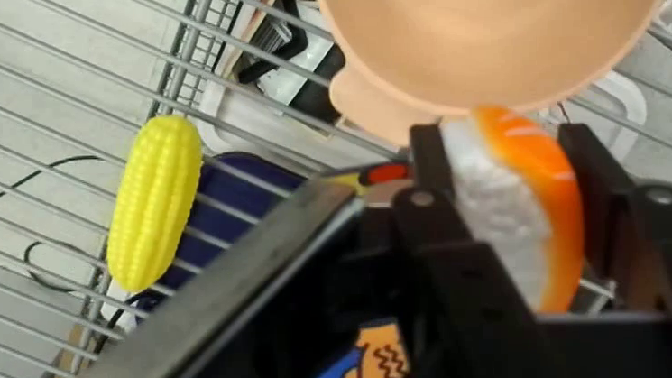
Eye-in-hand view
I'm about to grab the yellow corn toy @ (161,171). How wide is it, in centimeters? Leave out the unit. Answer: 3
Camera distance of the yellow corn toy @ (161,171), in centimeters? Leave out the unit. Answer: 28
